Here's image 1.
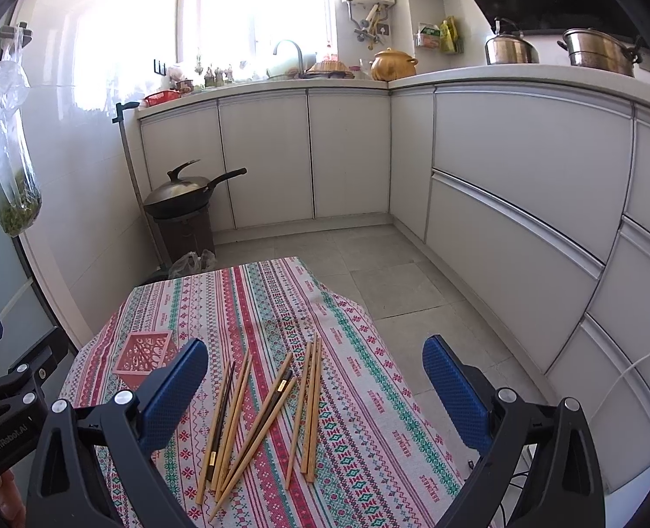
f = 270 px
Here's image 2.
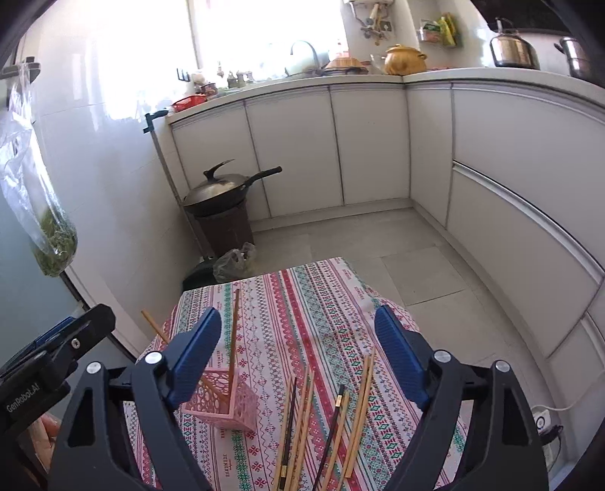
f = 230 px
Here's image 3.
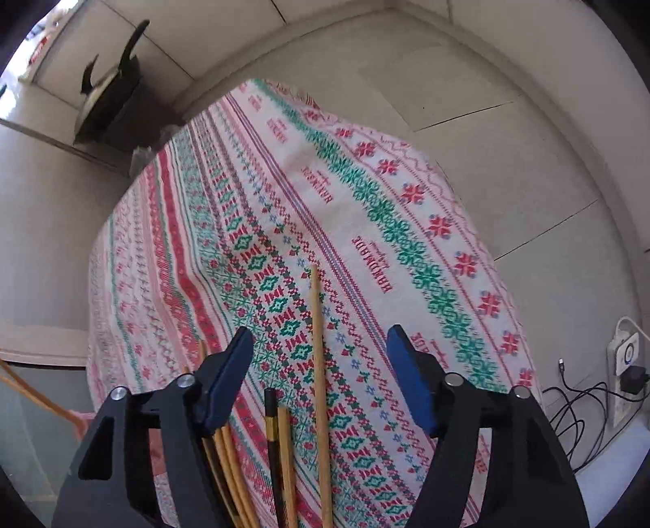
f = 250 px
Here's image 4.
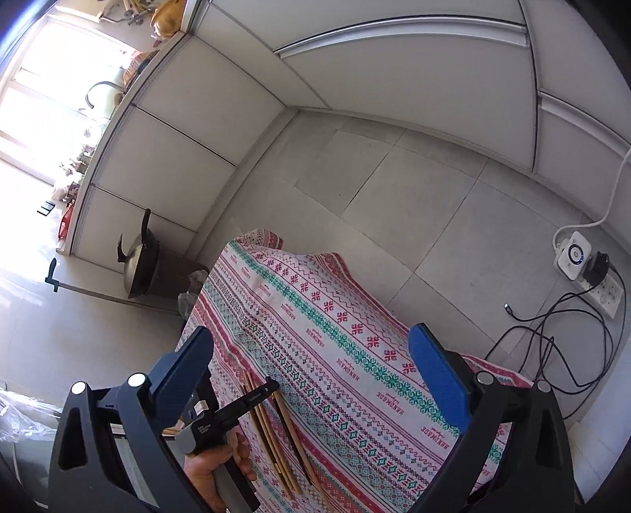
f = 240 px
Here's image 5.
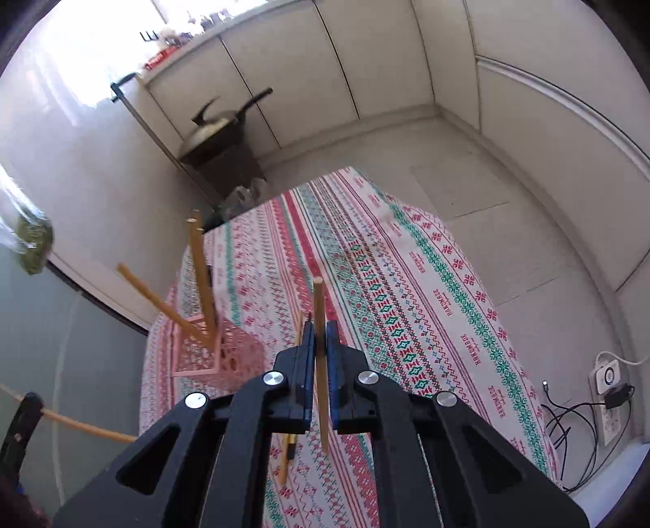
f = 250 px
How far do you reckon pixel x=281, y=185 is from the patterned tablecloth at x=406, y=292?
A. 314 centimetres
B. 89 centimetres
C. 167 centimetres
B
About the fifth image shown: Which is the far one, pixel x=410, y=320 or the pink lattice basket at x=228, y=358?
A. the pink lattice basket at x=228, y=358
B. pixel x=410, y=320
B
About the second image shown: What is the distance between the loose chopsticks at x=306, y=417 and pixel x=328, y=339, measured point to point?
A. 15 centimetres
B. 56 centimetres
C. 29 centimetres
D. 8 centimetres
A
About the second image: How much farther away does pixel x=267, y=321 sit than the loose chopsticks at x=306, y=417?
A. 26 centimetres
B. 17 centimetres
B
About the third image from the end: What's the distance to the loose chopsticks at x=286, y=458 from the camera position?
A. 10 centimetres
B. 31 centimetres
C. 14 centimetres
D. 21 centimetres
C
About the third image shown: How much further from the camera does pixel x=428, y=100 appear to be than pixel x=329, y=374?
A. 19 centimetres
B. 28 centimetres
B
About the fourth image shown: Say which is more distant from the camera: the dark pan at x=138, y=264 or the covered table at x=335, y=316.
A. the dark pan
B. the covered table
A
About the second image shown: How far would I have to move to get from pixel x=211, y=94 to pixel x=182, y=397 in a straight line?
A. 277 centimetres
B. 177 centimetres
B
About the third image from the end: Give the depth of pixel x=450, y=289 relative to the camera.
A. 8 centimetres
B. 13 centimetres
B
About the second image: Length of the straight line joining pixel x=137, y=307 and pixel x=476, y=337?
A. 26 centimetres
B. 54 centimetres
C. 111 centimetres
C
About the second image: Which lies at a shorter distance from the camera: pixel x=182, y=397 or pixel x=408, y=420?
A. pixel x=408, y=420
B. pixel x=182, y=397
B
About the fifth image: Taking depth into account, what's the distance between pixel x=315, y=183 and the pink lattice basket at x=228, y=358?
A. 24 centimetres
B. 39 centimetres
B
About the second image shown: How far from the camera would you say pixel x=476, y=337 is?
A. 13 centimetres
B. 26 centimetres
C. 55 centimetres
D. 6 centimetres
C
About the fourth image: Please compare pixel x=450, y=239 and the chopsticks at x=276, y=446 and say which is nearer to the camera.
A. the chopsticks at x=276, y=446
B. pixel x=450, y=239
A
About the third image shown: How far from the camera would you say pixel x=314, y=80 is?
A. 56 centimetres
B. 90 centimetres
A
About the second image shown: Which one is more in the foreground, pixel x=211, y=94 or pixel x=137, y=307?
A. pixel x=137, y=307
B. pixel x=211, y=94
A
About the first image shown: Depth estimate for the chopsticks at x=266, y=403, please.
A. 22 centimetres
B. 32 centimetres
B
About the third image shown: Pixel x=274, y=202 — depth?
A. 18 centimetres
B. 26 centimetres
A
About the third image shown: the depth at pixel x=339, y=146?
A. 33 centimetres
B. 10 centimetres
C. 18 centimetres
C
